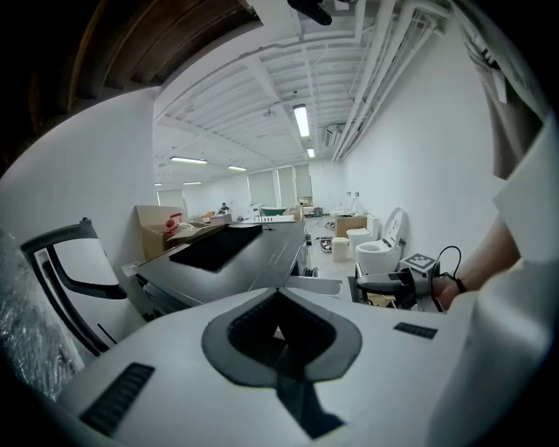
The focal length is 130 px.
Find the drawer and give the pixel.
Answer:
(310, 285)

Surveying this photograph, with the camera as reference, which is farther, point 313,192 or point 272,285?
point 313,192

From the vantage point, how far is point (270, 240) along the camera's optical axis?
0.485 meters

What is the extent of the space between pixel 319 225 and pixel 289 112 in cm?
367.7

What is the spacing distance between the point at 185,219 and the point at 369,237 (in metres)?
3.036

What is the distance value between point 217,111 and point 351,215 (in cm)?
355.6

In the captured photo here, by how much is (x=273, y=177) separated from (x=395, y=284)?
5.583 metres

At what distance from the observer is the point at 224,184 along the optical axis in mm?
5445

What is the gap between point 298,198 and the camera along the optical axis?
5.431m

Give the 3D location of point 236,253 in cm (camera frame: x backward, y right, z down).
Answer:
(-40.4, -13.6, 8.7)

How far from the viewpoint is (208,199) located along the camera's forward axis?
5.539 m

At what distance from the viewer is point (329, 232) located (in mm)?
3900

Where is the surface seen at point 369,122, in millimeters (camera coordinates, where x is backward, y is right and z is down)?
(-1811, 1693, -1944)

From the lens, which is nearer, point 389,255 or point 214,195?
point 389,255

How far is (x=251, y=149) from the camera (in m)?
3.980

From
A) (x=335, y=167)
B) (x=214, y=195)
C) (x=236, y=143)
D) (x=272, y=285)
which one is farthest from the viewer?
(x=214, y=195)

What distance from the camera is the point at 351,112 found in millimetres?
1630

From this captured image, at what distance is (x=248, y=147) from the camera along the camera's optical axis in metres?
3.737
